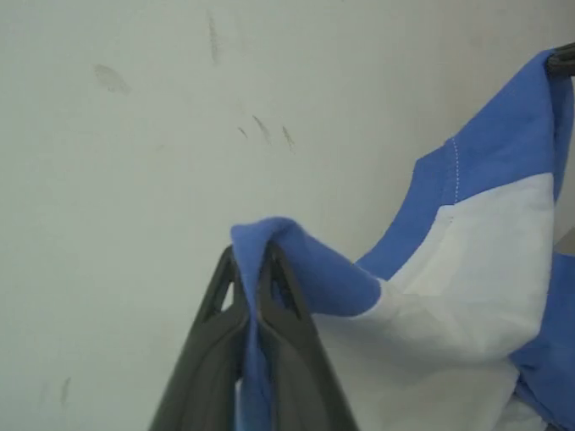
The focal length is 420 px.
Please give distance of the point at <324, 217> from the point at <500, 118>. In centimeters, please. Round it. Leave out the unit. 11
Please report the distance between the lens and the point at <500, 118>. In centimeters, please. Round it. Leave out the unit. 21
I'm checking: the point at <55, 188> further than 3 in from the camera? Yes.
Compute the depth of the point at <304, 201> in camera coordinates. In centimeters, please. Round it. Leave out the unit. 25
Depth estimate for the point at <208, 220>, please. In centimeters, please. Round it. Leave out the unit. 22
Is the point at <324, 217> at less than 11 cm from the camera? No.
